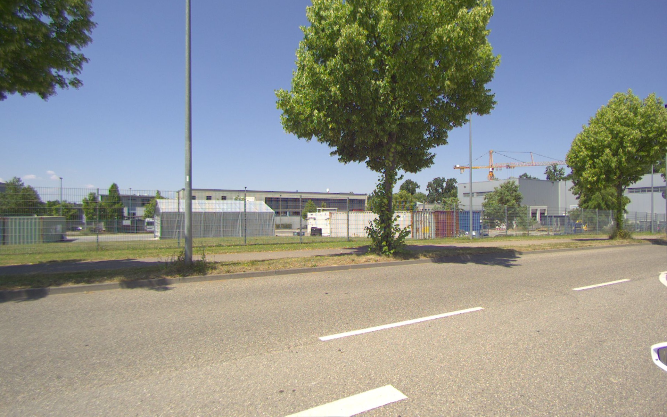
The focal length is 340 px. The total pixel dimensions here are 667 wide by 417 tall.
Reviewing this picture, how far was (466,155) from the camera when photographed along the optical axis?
19.6 metres

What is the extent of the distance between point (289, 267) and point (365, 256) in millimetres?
2409

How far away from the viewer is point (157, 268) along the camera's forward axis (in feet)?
23.2

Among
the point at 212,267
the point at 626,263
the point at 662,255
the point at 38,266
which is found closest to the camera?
the point at 212,267

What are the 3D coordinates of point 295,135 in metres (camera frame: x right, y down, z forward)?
(-1.12, -2.00, 9.41)

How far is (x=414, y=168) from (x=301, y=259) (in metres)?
5.91

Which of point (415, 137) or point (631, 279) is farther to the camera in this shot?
point (415, 137)

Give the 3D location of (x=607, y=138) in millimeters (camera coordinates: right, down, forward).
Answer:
(13965, -3608, 17622)

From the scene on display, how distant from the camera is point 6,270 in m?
7.45

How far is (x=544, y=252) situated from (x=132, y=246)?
48.3ft

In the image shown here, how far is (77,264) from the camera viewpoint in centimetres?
823

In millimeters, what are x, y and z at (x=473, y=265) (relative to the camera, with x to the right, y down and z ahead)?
(3712, 1421, 9255)

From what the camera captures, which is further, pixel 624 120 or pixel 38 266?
pixel 624 120

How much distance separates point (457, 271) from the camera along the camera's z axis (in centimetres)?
834

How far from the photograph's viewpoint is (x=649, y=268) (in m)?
9.28

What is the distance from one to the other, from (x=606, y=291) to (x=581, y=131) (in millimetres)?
16123

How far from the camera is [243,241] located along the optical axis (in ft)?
46.1

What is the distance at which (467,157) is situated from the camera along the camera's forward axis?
769 inches

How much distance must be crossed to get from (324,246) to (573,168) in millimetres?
15342

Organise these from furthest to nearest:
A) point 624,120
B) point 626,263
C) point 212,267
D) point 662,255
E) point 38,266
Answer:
1. point 624,120
2. point 662,255
3. point 626,263
4. point 38,266
5. point 212,267

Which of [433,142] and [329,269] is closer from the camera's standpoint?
[329,269]

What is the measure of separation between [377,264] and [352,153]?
13.2 ft

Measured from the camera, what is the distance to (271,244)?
13415 millimetres
